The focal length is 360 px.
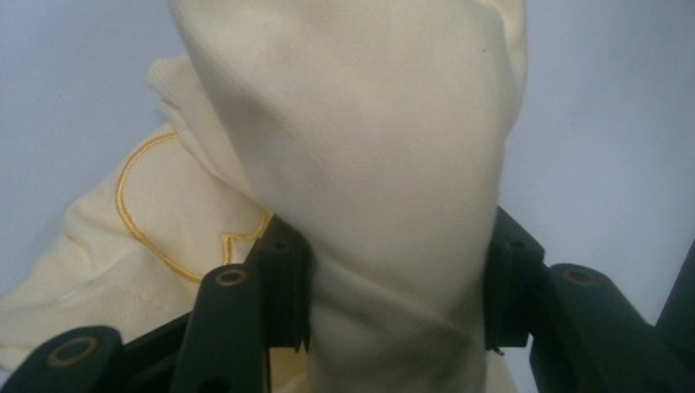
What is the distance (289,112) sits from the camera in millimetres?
67

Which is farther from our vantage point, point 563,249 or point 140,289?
point 563,249

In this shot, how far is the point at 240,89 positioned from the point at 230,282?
0.04 meters

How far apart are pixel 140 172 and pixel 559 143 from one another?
0.628 ft

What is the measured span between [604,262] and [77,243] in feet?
0.74

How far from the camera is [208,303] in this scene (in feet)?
0.20

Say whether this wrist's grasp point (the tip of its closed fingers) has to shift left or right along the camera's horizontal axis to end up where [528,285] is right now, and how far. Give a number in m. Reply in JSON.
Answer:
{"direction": "right", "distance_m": 0.028}

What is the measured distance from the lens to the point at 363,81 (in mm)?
67

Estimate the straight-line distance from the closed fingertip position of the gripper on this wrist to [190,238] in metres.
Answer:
0.07

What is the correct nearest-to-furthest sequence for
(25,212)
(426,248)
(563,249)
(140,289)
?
(426,248), (140,289), (25,212), (563,249)

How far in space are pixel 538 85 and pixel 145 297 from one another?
0.654 feet

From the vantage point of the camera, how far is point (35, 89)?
152mm

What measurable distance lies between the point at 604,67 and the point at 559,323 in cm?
18.8

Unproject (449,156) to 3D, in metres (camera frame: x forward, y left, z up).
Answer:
(0.069, -0.020, 0.008)

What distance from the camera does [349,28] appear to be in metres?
0.07

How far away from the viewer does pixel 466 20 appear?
0.225 feet

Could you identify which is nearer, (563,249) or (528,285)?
(528,285)

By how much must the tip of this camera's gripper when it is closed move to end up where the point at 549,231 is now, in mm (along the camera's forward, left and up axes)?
(57, -88, -9)

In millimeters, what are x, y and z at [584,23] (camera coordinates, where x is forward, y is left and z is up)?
(192, -129, 95)

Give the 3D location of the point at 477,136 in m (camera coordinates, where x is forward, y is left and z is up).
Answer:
(0.070, -0.026, 0.012)

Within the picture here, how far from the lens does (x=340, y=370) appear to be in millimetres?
79

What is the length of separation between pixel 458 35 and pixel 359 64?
0.02 m

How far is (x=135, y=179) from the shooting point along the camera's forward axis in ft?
0.43

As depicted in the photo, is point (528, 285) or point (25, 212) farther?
point (25, 212)

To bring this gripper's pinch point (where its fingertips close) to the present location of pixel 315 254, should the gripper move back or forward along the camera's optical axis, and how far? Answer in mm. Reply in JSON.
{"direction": "back", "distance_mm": 37}

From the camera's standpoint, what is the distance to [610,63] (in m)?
0.19

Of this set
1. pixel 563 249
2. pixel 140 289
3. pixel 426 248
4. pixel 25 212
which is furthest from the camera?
pixel 563 249
